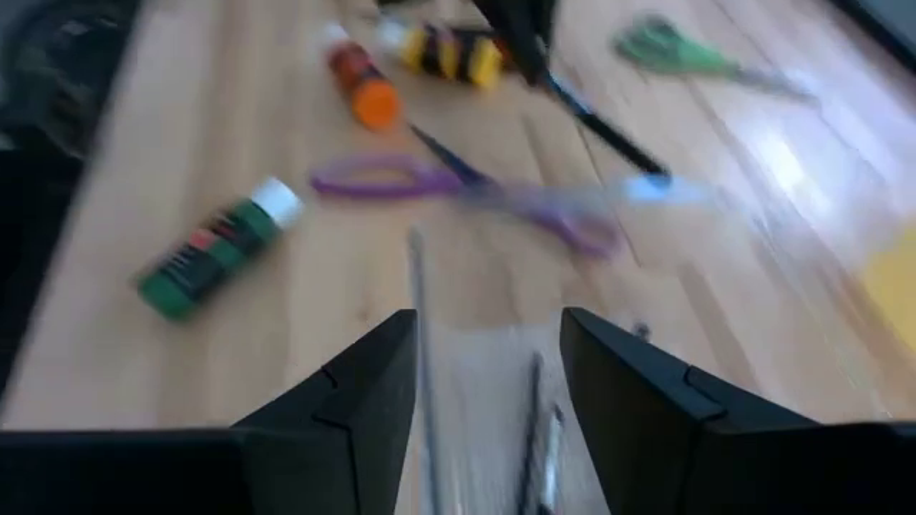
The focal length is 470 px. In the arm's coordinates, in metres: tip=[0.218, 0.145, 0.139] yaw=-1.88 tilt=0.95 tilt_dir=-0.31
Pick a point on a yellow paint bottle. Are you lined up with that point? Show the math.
Yellow paint bottle: at (447, 55)
Spot straight below the gripper: (478, 460)
Offset right in the picture ≈ -0.020 m
Offset up in the picture ≈ 0.300 m
Picture right, in the arm's axes = (cos(yaw), sin(yaw)) = (cos(-1.88), sin(-1.88)) = (-0.304, -0.953)
Picture up, in the arm's axes = (-sin(yaw), cos(yaw)) = (0.953, -0.304)
Move = offset right * picture right + offset up * picture up = -0.020 * (-0.304, -0.953) + 0.300 * (0.953, -0.304) = (0.292, -0.072) m
Target = tip + move = (0.218, 0.145) + (0.292, -0.072) = (0.510, 0.073) m
Distance to move = sqrt(0.292^2 + (-0.072)^2) = 0.301 m
Lined up (within 0.02 m)? 0.301 >= 0.02, so no
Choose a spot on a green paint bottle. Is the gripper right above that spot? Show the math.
Green paint bottle: at (226, 242)
Spot straight below the gripper: (478, 460)
Offset right in the picture ≈ -0.141 m
Offset up in the picture ≈ 0.106 m
Picture right, in the arm's axes = (cos(yaw), sin(yaw)) = (cos(-1.88), sin(-1.88)) = (-0.304, -0.953)
Picture up, in the arm's axes = (-sin(yaw), cos(yaw)) = (0.953, -0.304)
Move = offset right * picture right + offset up * picture up = -0.141 * (-0.304, -0.953) + 0.106 * (0.953, -0.304) = (0.144, 0.102) m
Target = tip + move = (0.218, 0.145) + (0.144, 0.102) = (0.362, 0.247) m
Distance to move = sqrt(0.144^2 + 0.102^2) = 0.176 m
Lined up (within 0.02 m)? 0.176 >= 0.02, so no
